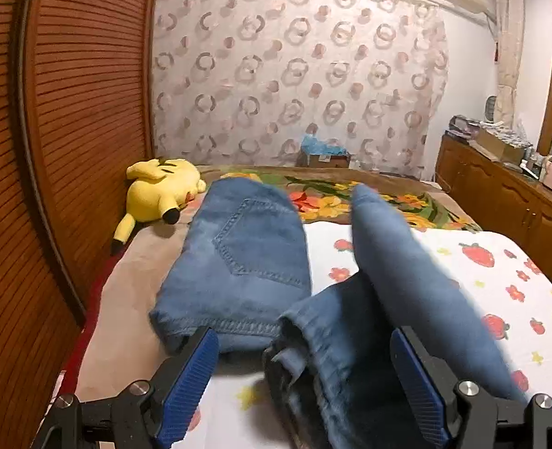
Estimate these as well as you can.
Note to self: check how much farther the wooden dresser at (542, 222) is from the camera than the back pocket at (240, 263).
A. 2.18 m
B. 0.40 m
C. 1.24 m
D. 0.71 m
D. 0.71 m
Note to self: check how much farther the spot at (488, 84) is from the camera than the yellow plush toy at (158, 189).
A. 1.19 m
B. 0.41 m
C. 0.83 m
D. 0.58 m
C. 0.83 m
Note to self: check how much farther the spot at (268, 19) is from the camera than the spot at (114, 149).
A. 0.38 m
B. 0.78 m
B. 0.78 m
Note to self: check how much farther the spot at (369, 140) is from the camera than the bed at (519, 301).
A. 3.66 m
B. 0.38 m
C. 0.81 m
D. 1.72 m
D. 1.72 m
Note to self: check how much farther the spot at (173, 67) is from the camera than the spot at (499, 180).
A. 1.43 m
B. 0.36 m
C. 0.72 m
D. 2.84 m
B. 0.36 m
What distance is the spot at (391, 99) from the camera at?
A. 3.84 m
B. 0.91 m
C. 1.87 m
C. 1.87 m
